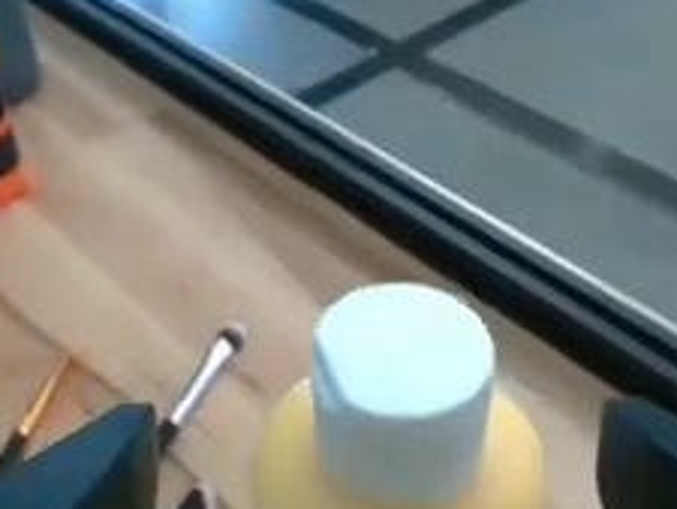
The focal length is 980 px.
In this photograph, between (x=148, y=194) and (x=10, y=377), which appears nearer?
(x=10, y=377)

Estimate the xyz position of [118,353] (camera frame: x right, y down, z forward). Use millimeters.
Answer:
(-82, 37, 362)

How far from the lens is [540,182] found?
1792 mm

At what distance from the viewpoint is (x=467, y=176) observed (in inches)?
71.36

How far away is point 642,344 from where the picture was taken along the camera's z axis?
1.124 ft

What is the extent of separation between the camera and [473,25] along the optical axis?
2.217 m

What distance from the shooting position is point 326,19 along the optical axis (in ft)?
7.418

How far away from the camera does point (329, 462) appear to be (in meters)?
0.150

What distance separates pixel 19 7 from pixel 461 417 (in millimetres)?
404

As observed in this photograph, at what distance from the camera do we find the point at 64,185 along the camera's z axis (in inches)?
17.27

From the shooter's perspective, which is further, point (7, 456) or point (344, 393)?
point (7, 456)

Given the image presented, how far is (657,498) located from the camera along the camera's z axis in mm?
94

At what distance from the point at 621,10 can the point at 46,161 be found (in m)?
2.023

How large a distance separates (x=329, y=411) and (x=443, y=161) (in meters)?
1.727

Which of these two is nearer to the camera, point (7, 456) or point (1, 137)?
point (7, 456)

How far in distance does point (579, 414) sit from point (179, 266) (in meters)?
0.167

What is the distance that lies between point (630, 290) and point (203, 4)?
49.79 inches

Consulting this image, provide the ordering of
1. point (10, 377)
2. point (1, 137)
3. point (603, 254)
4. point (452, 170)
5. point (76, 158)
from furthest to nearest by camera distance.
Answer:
point (452, 170) > point (603, 254) > point (76, 158) > point (1, 137) > point (10, 377)

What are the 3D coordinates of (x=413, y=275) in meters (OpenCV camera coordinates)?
(0.029, 0.008, 0.390)

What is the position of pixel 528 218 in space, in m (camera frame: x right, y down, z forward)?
(0.329, -0.062, 1.721)

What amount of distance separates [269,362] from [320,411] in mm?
214

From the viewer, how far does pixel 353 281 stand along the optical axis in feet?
1.273

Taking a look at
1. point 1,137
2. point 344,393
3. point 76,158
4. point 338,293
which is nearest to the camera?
point 344,393
